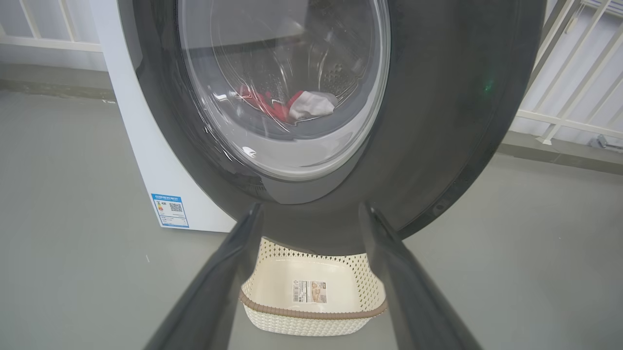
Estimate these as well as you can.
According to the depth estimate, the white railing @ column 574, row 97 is 132.8 centimetres from the camera.
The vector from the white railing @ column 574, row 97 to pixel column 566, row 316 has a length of 144.5 centimetres.
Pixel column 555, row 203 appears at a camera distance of 107.4 centimetres.
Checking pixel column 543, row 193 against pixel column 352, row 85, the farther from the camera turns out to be pixel column 543, row 193.
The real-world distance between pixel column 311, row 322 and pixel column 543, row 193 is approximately 138.6 centimetres.
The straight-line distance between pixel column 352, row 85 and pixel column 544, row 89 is 163.9 centimetres.
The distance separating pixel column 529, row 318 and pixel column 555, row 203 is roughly 79.2 centimetres.
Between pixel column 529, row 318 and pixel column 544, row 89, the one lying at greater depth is pixel column 544, row 89.
